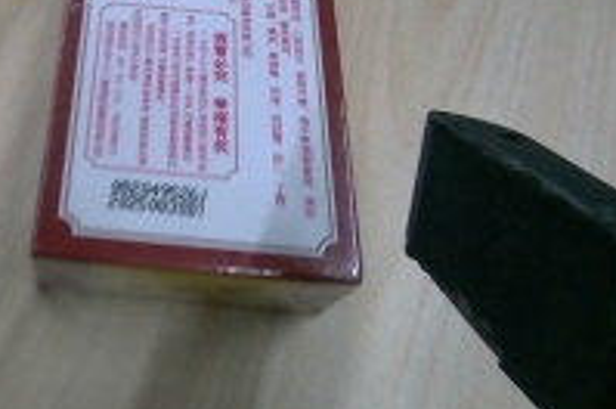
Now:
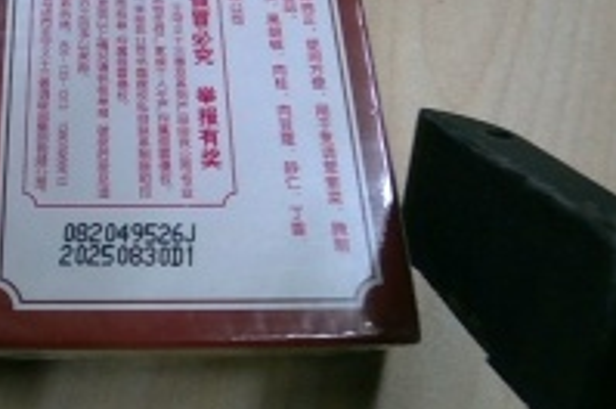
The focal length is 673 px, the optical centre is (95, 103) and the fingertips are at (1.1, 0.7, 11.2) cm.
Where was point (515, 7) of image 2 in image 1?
[464, 74]
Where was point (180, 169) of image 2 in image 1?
[198, 151]
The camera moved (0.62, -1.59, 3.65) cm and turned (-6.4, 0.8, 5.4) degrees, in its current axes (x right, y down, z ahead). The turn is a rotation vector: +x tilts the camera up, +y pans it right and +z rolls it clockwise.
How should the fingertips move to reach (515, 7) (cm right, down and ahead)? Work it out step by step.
Same point in image 1: (464, 74)
Lens distortion: small
Corrected for the turn = (464, 74) rotated by (6.4, -0.8, -5.4) degrees = (449, -36)
Disparity in x = 449 − 515 = -66 px
Pixels from centre = 449 − 95 = 354 px
Depth = (focal length × move right − pixels from centre × move ahead) ÷ disparity = (673 × 0.62 − 354 × 3.65) ÷ (-66) = (417.26 − 1292.1) ÷ (-66) = -874.84 ÷ (-66) = 13.3 cm
Right of the camera = (x − centre x) × depth ÷ focal length = (515 − 95) × 13.3 ÷ 673 = 8.3 cm
Down from the camera = (y − centre y) × depth ÷ focal length = (7 − 103) × 13.3 ÷ 673 = -1.9 cm
From the fingertips = (right, down, depth) − fingertips = (8.3, -1.9, 13.3) − (1.1, 0.7, 11.2) = (7.2, -2.6, 2.1) cm
Between the fingers? no
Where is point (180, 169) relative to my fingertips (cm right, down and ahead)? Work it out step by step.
Same point in image 1: (198, 151)
Lens distortion: small
Corrected for the turn = (198, 151) rotated by (6.4, -0.8, -5.4) degrees = (189, 66)
Disparity in y = 66 − 169 = -103 px
Pixels from centre = 66 − 103 = -37 px
Depth = (focal length × move down − pixels from centre × move ahead) ÷ disparity = (673 × (-1.59) − (-37) × 3.65) ÷ (-103) = (-1070.07 − (-135.05)) ÷ (-103) = -935.02 ÷ (-103) = 9.1 cm
Right of the camera = (x − centre x) × depth ÷ focal length = (180 − 95) × 9.1 ÷ 673 = 1.1 cm
Down from the camera = (y − centre y) × depth ÷ focal length = (169 − 103) × 9.1 ÷ 673 = 0.9 cm
From the fingertips = (right, down, depth) − fingertips = (1.1, 0.9, 9.1) − (1.1, 0.7, 11.2) = (0.0, 0.2, -2.1) cm
Between the fingers? yes
